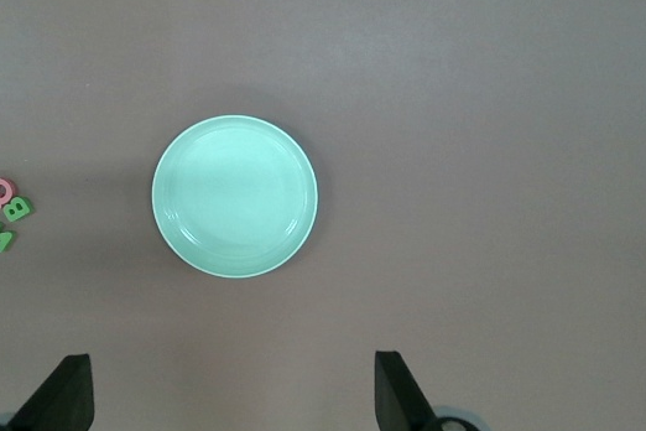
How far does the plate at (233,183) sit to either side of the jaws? 0.024 metres to the left, more or less.
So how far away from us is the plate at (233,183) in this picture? The plate at (233,183) sits about 0.592 metres away.
